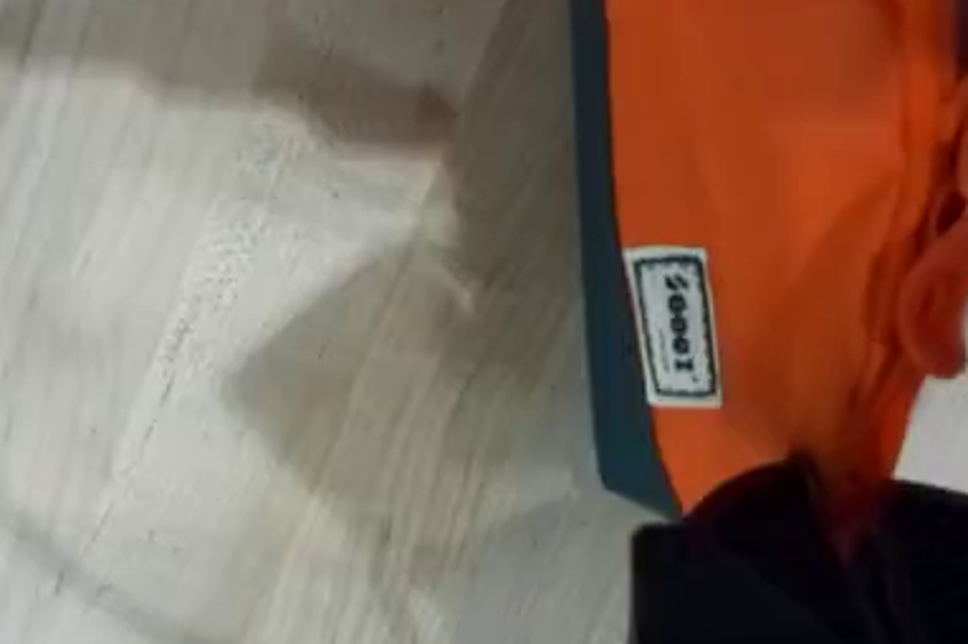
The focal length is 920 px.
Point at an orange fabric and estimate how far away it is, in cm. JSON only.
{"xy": [799, 99], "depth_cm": 17.2}
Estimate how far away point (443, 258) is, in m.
0.240
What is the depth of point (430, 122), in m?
0.231
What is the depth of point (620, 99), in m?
0.196
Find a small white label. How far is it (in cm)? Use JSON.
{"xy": [668, 276], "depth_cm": 19.7}
